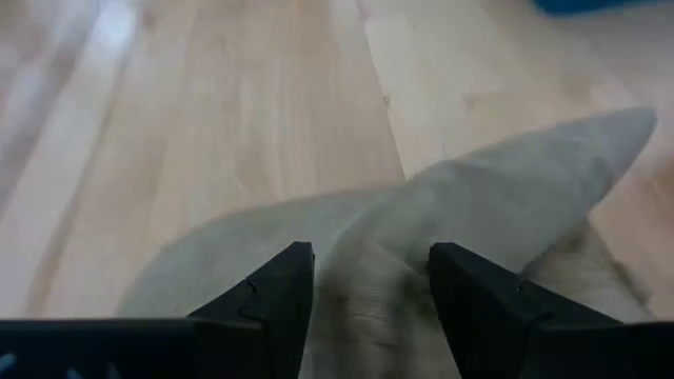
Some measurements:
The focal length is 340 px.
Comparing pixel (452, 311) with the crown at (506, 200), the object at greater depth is the crown at (506, 200).
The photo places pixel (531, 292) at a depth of 0.07 m.
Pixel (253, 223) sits 0.18 m from the camera.
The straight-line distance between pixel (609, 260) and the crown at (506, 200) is 0.05 m.
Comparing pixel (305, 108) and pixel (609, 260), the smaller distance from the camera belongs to pixel (609, 260).
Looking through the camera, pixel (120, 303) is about 0.16 m away.
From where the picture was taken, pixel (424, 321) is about 0.14 m away.
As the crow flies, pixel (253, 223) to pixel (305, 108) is 0.09 m.
